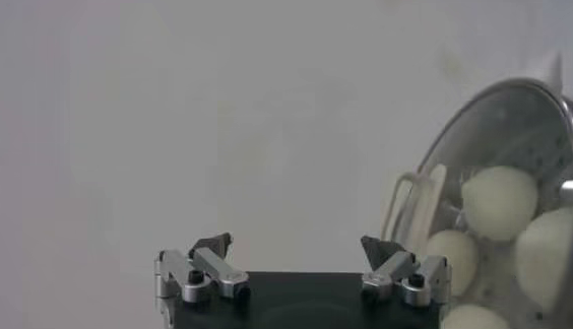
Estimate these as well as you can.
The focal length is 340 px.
The surface at (303, 206) and the surface at (327, 106): distance? Measure in mm. Just the number. 214
What is the depth value of the surface at (327, 106)? Measure in mm. Just the number. 699
Looking at this photo, what's the depth of the surface at (303, 206)? Measure in mm. Just the number. 669
How far apart are the surface at (196, 234) and the surface at (254, 50) in real space, point to point? Measure in mm. Just the number. 399
